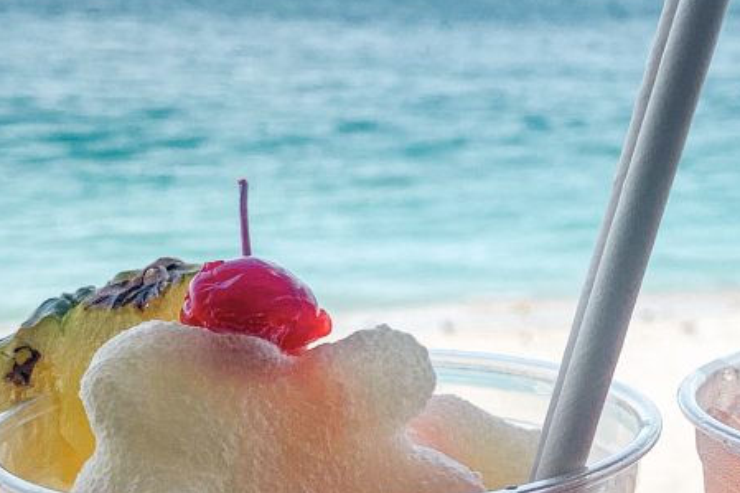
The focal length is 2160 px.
**Question:** Compute the real length of the maraschino cherry at pixel x=254, y=297. Use a full sentence.
**Answer:** From one end to the other, the maraschino cherry at pixel x=254, y=297 is roughly 2.0 cm.

**Question:** Could you work out the distance between the maraschino cherry at pixel x=254, y=297 and the cherry stem at pixel x=244, y=220? Use a full sentence.
**Answer:** distance from the maraschino cherry at pixel x=254, y=297 to the cherry stem at pixel x=244, y=220 is roughly 4.1 cm

